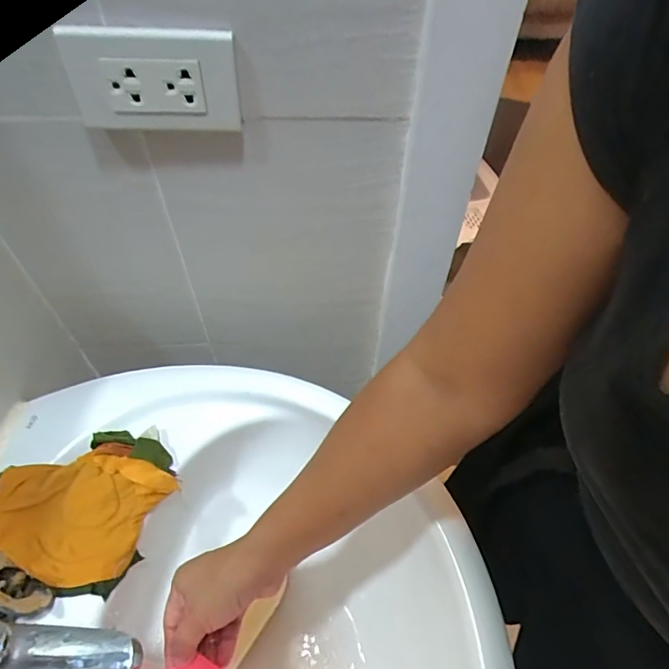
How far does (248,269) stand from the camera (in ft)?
1.61

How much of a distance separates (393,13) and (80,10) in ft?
0.76

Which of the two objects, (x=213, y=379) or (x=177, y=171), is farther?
(x=213, y=379)

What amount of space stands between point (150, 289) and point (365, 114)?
29.8 cm

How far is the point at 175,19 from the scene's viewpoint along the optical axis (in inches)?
13.23

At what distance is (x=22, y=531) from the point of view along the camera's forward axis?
0.39 m

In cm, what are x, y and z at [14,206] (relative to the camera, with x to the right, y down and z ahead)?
(-28.8, -11.5, 41.7)

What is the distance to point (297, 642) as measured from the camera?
1.533 feet

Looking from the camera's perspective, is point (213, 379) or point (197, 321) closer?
point (213, 379)

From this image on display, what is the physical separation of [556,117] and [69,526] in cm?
46.0

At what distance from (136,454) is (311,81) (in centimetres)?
35.9

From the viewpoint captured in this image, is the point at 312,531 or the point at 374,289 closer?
the point at 312,531

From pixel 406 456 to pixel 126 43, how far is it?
1.121 feet

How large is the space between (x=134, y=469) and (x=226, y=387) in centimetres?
11.9

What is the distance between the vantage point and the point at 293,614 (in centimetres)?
47.7

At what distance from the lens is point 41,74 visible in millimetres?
336

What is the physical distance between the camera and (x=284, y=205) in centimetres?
43.0

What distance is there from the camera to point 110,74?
328 mm

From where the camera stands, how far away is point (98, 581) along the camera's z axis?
15.02 inches

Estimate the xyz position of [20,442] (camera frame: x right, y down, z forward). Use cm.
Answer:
(-30.4, 10.4, 44.7)

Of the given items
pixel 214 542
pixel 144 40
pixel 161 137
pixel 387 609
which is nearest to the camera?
pixel 144 40

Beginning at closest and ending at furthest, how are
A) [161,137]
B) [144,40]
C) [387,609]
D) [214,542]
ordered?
[144,40]
[161,137]
[387,609]
[214,542]

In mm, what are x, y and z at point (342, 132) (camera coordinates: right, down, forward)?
(6, -165, 379)
